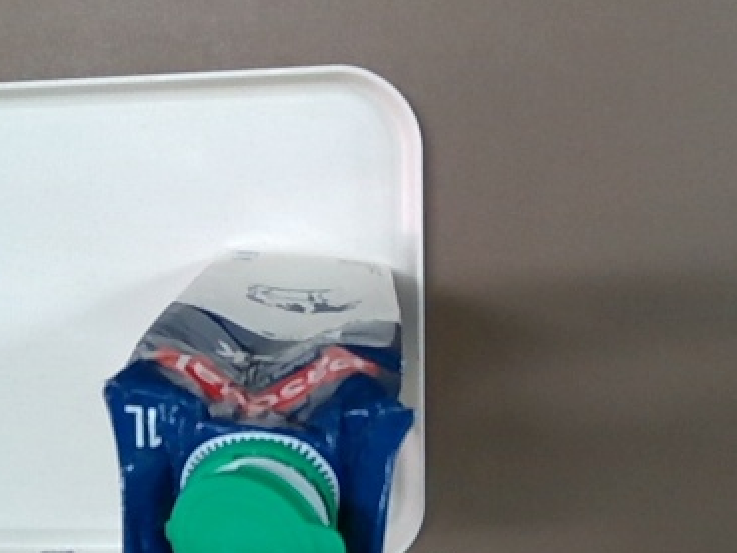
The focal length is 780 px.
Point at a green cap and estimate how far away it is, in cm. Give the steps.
Location: (260, 548)
Endpoints: (166, 527), (334, 527)
Span in the image = 334 - 166 = 168 px
True span ≈ 3.1 cm
Depth = focal length · true span / span in the image = 780 · 3.1 / 168 = 14.4 cm
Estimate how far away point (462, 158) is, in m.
0.322
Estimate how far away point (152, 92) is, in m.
0.323
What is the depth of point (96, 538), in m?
0.365
